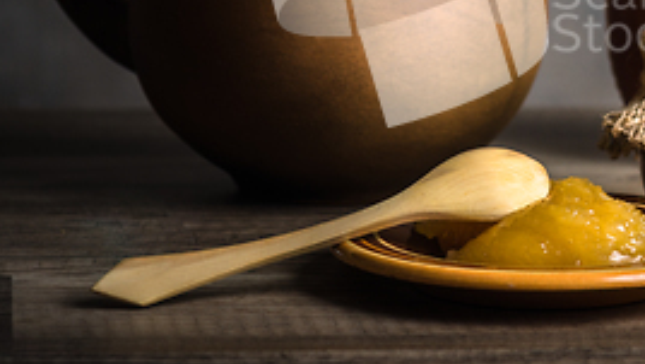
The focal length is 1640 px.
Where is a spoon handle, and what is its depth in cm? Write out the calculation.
Pixel: (237, 259)
Edges: (95, 290), (415, 210)
Span in pixels = √((415 − 95)² + (290 − 210)²) = 330 px
Actual span ≈ 11.3 cm
Depth = focal length × actual span / span in pixels = 1640 × 11.3 / 330 = 56.2 cm
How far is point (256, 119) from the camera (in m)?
0.62
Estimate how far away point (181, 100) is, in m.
0.64
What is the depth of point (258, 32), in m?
0.62
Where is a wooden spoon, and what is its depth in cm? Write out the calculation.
Pixel: (422, 201)
Edges: (95, 288), (542, 167)
Span in pixels = √((542 − 95)² + (288 − 167)²) = 463 px
Actual span ≈ 16.0 cm
Depth = focal length × actual span / span in pixels = 1640 × 16.0 / 463 = 56.7 cm
